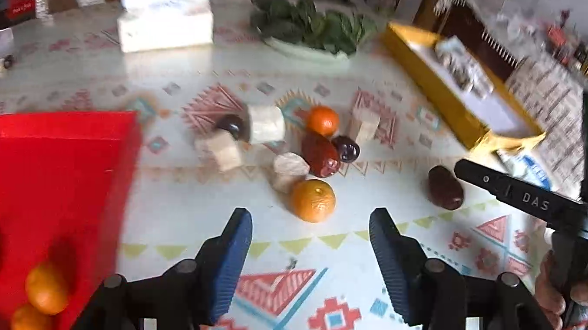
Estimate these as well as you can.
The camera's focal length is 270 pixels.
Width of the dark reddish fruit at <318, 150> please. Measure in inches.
1 inch
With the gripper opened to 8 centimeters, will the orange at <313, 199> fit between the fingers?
yep
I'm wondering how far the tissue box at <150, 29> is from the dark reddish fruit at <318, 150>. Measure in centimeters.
29 centimeters
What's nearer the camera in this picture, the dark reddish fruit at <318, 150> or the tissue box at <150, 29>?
the dark reddish fruit
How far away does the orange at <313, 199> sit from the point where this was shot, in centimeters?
19 centimeters
